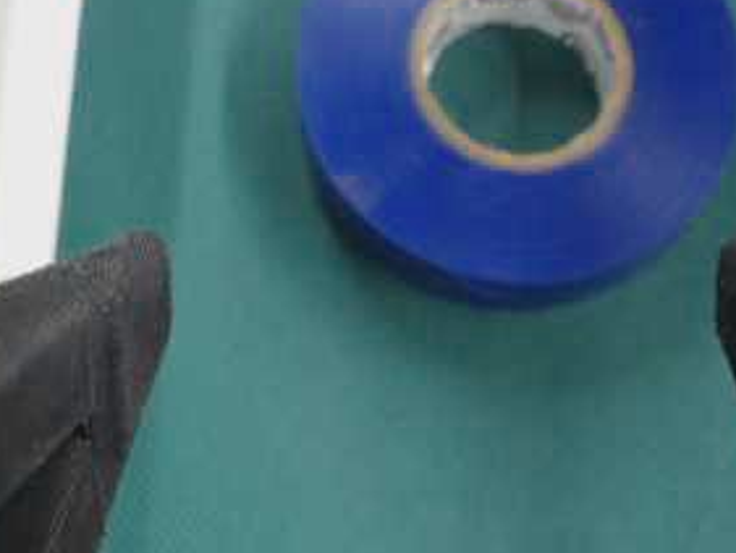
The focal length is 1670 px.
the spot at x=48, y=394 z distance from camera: 13.5 cm.
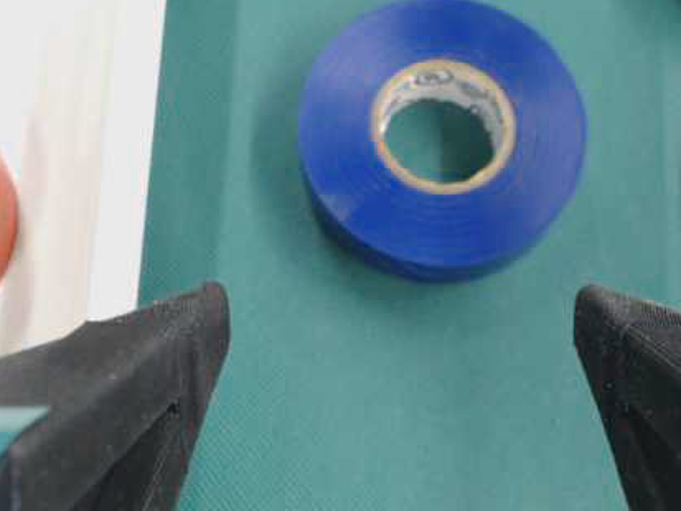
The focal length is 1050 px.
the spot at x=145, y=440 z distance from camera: 14.2 cm.
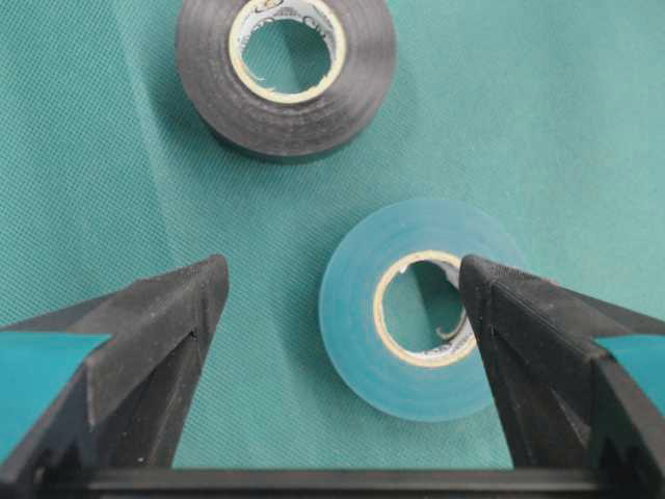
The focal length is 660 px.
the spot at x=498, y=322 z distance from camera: 13.2 cm.
